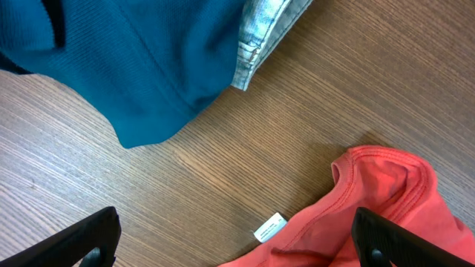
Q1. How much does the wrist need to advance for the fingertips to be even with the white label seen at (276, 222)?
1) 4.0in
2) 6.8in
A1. 1) 4.0in

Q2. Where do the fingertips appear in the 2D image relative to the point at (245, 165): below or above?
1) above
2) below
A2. 2) below

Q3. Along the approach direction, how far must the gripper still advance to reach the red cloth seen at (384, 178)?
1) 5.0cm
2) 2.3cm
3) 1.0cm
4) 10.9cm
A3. 4) 10.9cm

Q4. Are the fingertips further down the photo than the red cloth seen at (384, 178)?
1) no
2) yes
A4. 2) yes

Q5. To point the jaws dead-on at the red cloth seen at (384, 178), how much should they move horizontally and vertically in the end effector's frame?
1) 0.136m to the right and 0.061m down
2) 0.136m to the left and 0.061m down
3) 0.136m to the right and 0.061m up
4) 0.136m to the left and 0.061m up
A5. 1) 0.136m to the right and 0.061m down

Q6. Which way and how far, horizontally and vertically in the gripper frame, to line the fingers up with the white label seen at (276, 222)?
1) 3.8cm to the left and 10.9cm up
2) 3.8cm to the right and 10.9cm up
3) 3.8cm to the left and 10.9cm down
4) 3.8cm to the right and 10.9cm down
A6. 4) 3.8cm to the right and 10.9cm down

